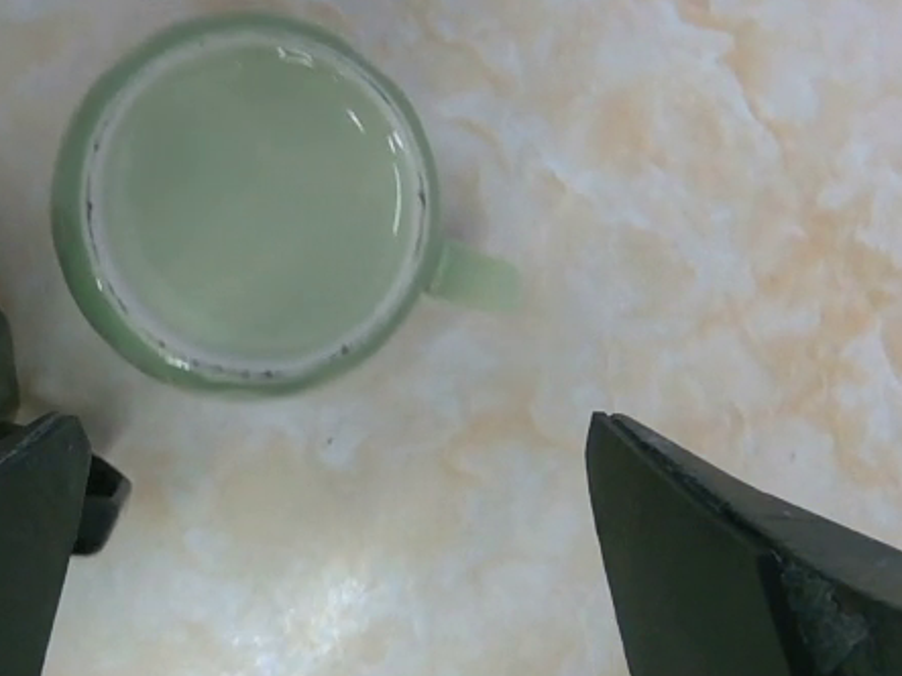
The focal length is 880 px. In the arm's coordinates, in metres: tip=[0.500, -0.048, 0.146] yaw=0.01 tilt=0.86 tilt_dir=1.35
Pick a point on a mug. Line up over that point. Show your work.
Mug: at (257, 251)
Going straight down, the gripper lands at: (285, 407)
Error right in the image ≈ -0.007 m
Error up in the image ≈ 0.033 m
Image right, in the arm's axes = (cos(yaw), sin(yaw)) = (cos(0.01), sin(0.01)) = (1.000, 0.010)
Image up, in the arm's axes = (-sin(yaw), cos(yaw)) = (-0.010, 1.000)
Move = error right · image right + error up · image up = -0.007 · (1.000, 0.010) + 0.033 · (-0.010, 1.000) = (-0.007, 0.033) m
Goal = tip + move = (0.500, -0.048) + (-0.007, 0.033) = (0.493, -0.015) m
Length of the move = √((-0.007)² + 0.033²) = 0.034 m
Lined up to begin with (within 0.02 m)? 0.034 ≥ 0.02, so no
